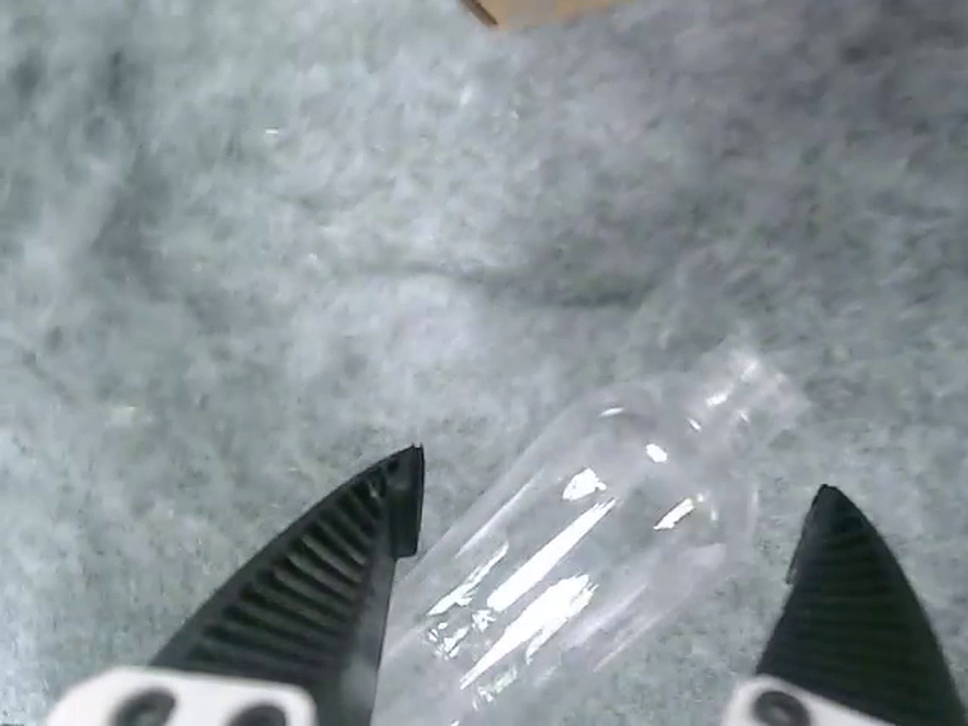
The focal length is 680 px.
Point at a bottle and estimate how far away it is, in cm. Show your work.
Position in the image: (623, 515)
Edges: (505, 475), (655, 625)
Size in the image = √((655 − 505)² + (625 − 475)²) = 212 px
Physical size ≈ 4.9 cm
Depth = focal length × physical size ÷ size in the image = 680 × 4.9 ÷ 212 = 15.7 cm
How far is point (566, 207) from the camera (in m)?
0.141
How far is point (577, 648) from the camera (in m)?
0.165
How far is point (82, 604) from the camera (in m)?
0.196
